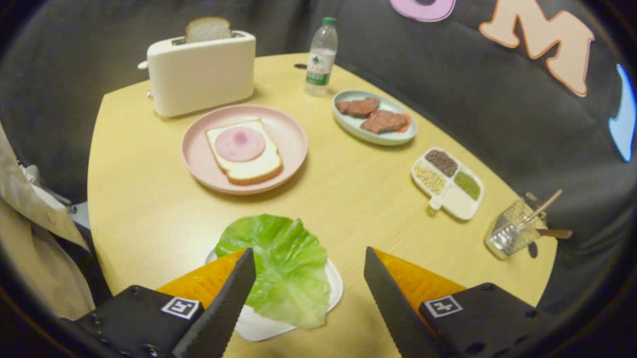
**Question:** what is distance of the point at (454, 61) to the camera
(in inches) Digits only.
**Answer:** 18.7

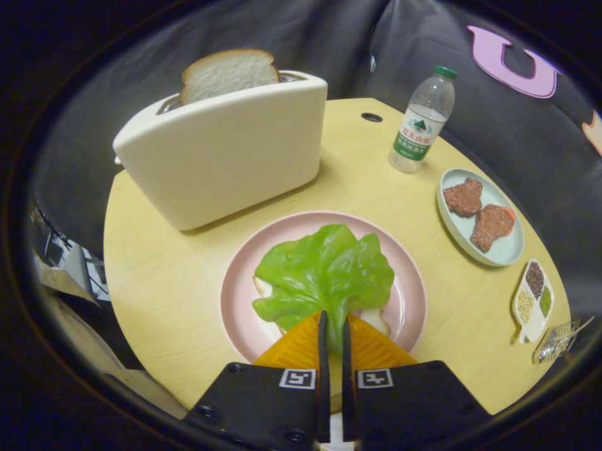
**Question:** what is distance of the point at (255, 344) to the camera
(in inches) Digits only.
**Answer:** 6.7

